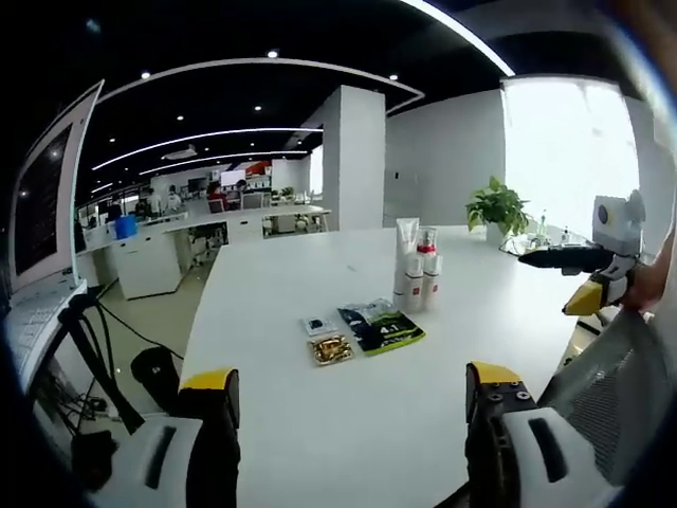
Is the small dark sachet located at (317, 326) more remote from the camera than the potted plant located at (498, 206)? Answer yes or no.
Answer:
no
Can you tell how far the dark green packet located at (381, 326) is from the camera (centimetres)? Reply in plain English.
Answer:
The depth is 38.2 cm.
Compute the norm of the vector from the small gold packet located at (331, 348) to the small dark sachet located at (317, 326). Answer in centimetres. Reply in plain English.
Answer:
Roughly 6.4 cm in a straight line.
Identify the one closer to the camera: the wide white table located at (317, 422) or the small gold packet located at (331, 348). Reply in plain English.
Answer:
That's the wide white table.
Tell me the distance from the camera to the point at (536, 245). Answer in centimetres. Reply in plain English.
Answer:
Estimated at 89.8 cm.
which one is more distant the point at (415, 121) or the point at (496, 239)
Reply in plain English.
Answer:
The point at (415, 121) is deeper.
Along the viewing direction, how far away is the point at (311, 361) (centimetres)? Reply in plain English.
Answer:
Its depth is about 30.4 cm.
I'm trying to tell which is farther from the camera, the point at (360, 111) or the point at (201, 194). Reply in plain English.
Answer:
The farther one is the point at (201, 194).
